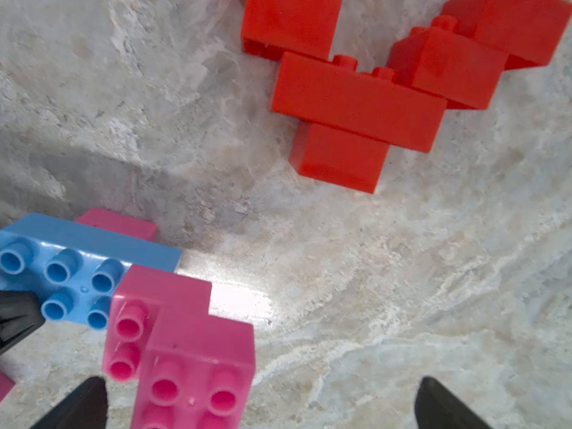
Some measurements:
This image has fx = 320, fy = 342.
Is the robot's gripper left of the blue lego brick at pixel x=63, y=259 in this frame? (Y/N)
N
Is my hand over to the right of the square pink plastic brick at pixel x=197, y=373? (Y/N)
Y
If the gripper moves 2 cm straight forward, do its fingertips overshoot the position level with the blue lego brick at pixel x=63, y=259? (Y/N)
N
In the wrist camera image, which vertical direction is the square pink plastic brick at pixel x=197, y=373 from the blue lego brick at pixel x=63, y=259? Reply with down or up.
down
